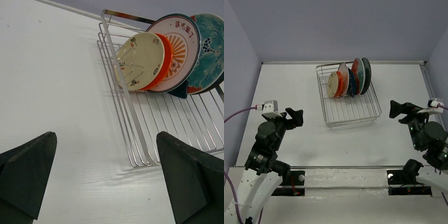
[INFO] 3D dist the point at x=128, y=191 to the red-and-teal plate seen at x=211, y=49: 40 cm
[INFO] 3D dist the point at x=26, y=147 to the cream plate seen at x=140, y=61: 40 cm
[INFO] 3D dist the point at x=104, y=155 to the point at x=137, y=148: 8 cm
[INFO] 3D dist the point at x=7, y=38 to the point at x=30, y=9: 14 cm
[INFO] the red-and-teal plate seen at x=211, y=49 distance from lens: 46 cm
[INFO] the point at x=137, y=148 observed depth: 43 cm
